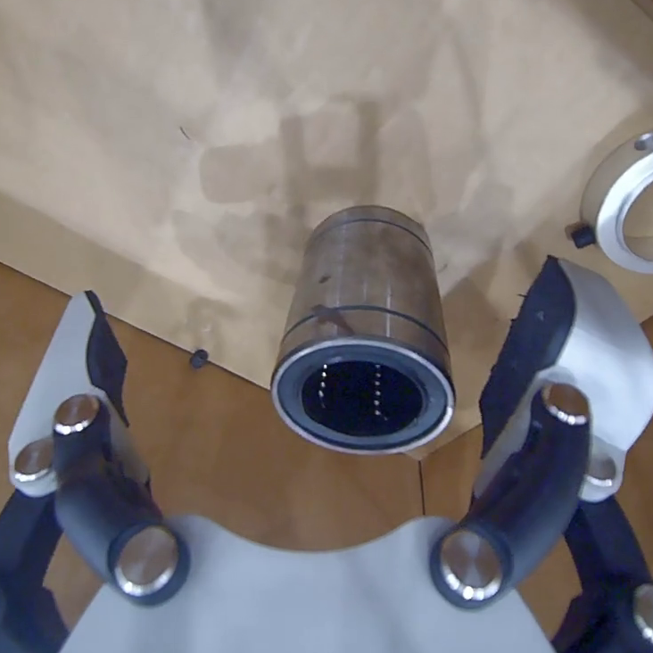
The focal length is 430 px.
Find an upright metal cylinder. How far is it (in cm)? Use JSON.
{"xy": [359, 325], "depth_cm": 11.4}
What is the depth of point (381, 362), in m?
0.12
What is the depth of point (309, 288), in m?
0.13
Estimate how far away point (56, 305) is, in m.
0.19
